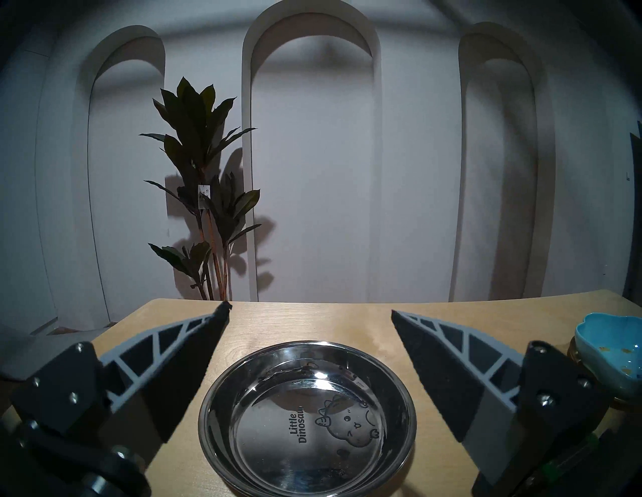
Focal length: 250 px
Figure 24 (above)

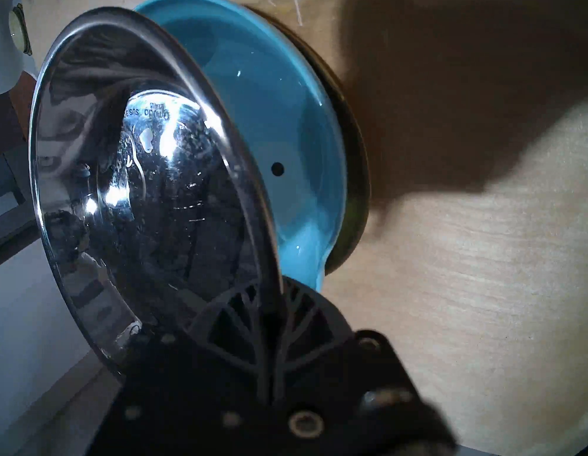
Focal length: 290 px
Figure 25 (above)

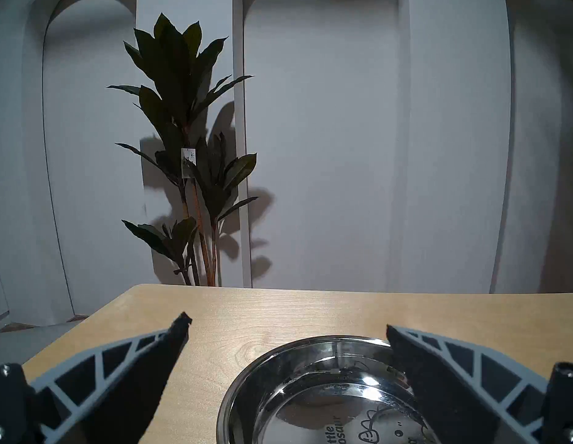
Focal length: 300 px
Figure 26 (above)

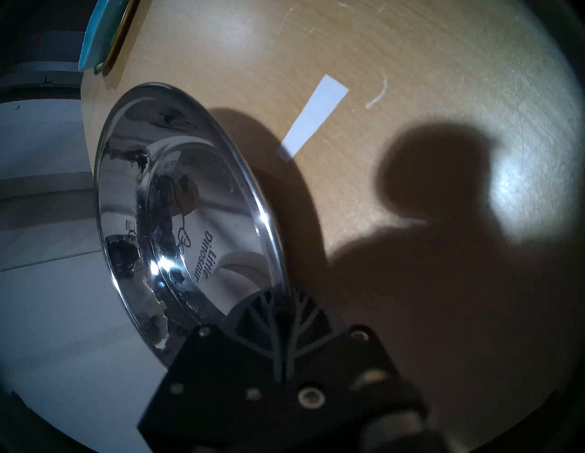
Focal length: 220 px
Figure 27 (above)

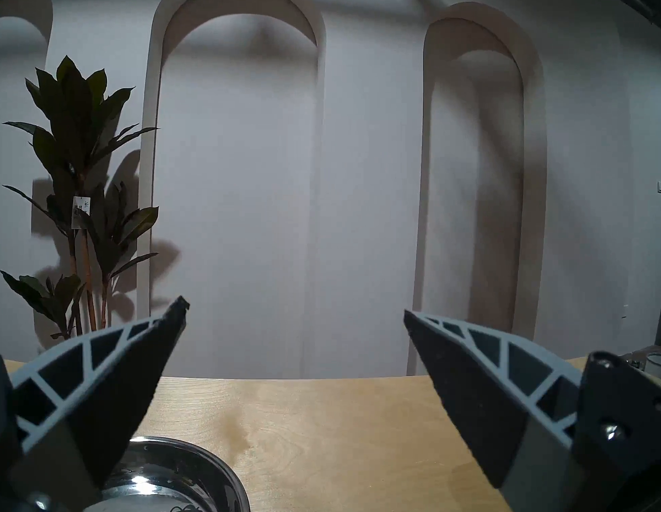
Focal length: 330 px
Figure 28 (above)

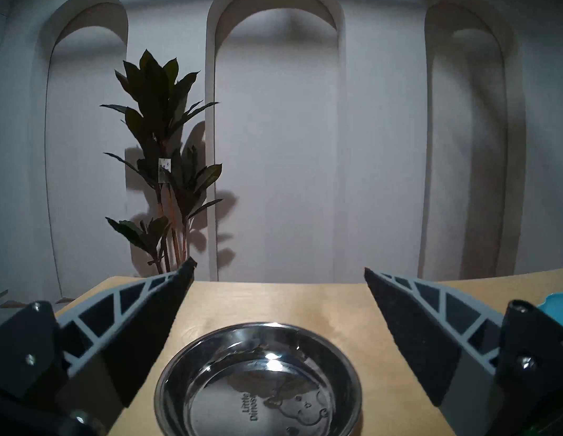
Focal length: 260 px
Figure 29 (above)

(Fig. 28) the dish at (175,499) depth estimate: 0.28 meters
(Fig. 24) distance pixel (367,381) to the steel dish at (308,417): 0.07 meters
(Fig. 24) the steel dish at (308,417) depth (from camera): 0.24 meters
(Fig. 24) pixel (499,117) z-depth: 1.50 meters
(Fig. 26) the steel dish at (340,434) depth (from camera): 0.22 meters
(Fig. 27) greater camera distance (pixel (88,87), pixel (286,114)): pixel (88,87)
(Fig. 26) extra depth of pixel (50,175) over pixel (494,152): 0.44 meters
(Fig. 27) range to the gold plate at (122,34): 0.25 meters
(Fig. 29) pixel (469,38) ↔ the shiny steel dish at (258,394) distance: 2.33 meters
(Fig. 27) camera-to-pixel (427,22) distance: 0.07 meters
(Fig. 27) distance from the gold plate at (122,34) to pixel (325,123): 0.39 meters
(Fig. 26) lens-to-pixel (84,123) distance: 1.66 meters
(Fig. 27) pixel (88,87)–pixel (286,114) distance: 0.69 meters
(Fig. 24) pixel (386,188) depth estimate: 1.41 meters
